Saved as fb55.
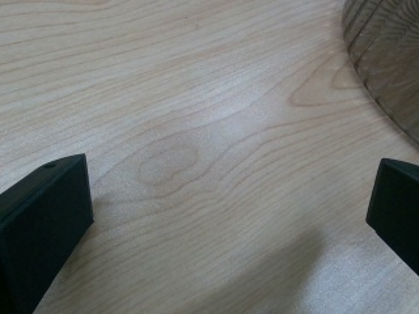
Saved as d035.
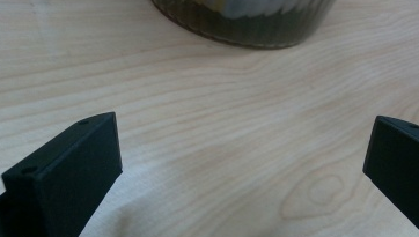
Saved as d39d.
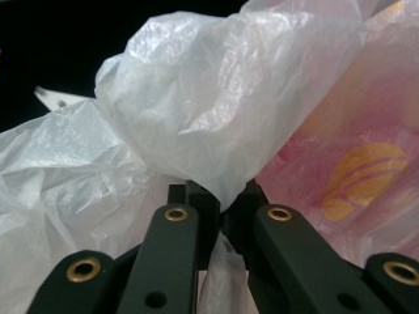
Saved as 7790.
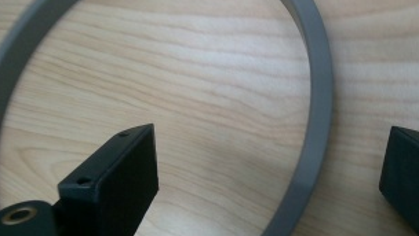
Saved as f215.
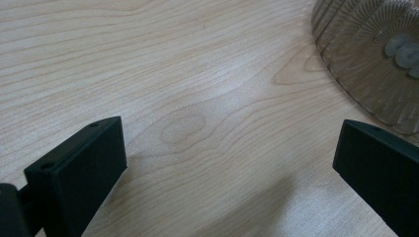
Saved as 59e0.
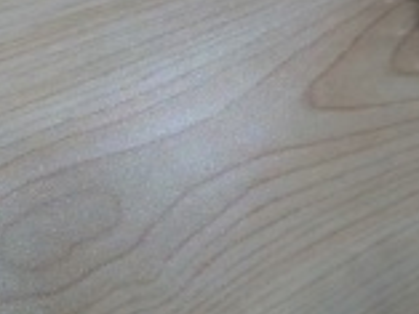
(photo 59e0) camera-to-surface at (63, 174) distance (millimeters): 112
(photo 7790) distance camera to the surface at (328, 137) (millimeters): 113
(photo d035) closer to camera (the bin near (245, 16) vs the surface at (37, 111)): surface at (37, 111)
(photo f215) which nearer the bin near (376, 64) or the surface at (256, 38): bin near (376, 64)
